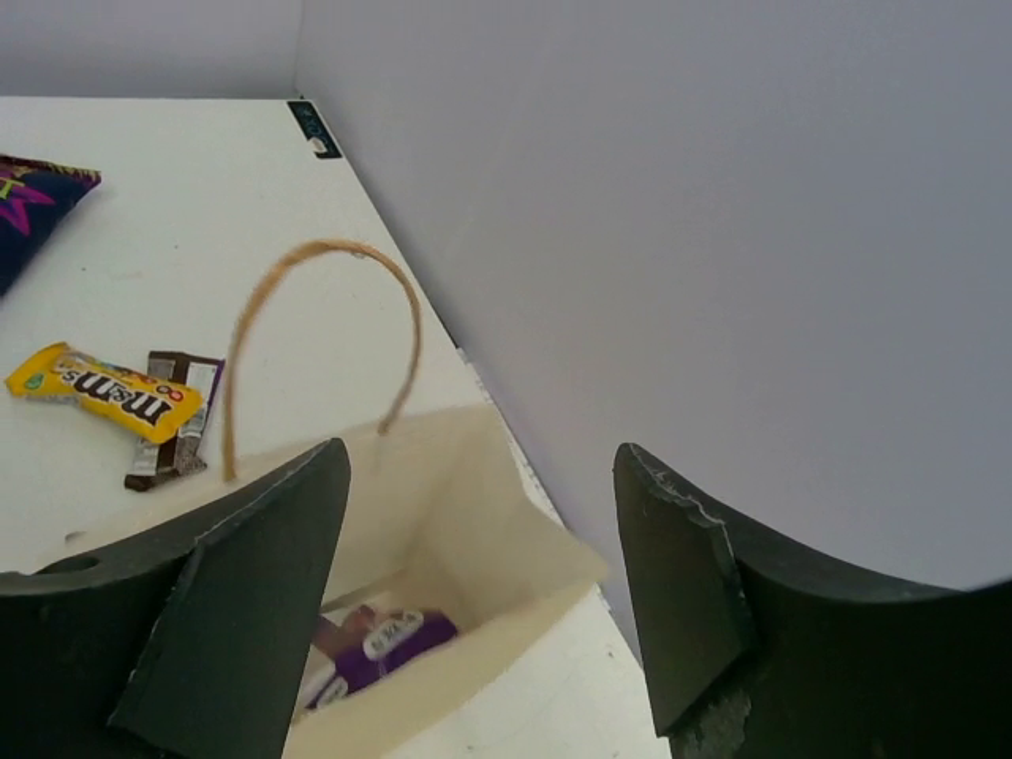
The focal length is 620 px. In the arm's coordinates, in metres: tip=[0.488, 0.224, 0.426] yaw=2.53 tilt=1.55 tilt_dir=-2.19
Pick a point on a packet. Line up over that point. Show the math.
Packet: at (152, 407)
Spot straight below the gripper: (270, 727)
Offset right in the image: about -0.145 m
Offset up in the image: about 0.211 m
Image right, in the arm's axes = (cos(yaw), sin(yaw)) = (cos(2.53), sin(2.53)) = (-0.819, 0.574)
Image up, in the arm's axes = (-sin(yaw), cos(yaw)) = (-0.574, -0.819)
Move = offset right * image right + offset up * image up = -0.145 * (-0.819, 0.574) + 0.211 * (-0.574, -0.819) = (-0.002, -0.256) m
Goal = tip + move = (0.488, 0.224) + (-0.002, -0.256) = (0.486, -0.032) m
Length of the move = sqrt((-0.002)^2 + (-0.256)^2) = 0.256 m
Lined up before the move (within 0.02 m)? 0.256 >= 0.02, so no
